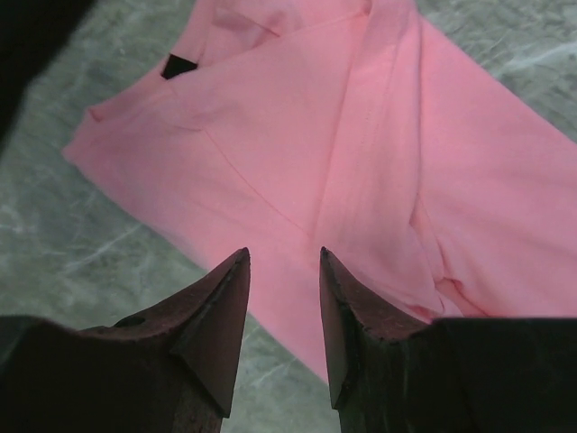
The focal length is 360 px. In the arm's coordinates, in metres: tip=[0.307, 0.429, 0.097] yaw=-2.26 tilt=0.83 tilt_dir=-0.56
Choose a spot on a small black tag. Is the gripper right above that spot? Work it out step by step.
Small black tag: pixel (177, 65)
Where the gripper would land: (304, 237)
Error right in the picture ≈ -0.083 m
Error up in the picture ≈ 0.110 m
Picture right, in the arm's axes = (cos(yaw), sin(yaw)) = (cos(-2.26), sin(-2.26)) = (-0.636, -0.772)
Picture up, in the arm's axes = (-sin(yaw), cos(yaw)) = (0.772, -0.636)
Move = error right * picture right + error up * picture up = -0.083 * (-0.636, -0.772) + 0.110 * (0.772, -0.636) = (0.138, -0.006) m
Goal = tip + move = (0.307, 0.429) + (0.138, -0.006) = (0.445, 0.423) m
Distance to move = sqrt(0.138^2 + (-0.006)^2) = 0.138 m
Lined up (within 0.02 m)? 0.138 >= 0.02, so no
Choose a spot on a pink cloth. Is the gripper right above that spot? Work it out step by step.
Pink cloth: pixel (331, 124)
Where the gripper would land: (304, 237)
Error right in the picture ≈ 0.016 m
Error up in the picture ≈ 0.070 m
Picture right, in the arm's axes = (cos(yaw), sin(yaw)) = (cos(-2.26), sin(-2.26)) = (-0.636, -0.772)
Picture up, in the arm's axes = (-sin(yaw), cos(yaw)) = (0.772, -0.636)
Move = error right * picture right + error up * picture up = 0.016 * (-0.636, -0.772) + 0.070 * (0.772, -0.636) = (0.044, -0.057) m
Goal = tip + move = (0.307, 0.429) + (0.044, -0.057) = (0.351, 0.372) m
Distance to move = sqrt(0.044^2 + (-0.057)^2) = 0.072 m
Lined up (within 0.02 m)? 0.072 >= 0.02, so no
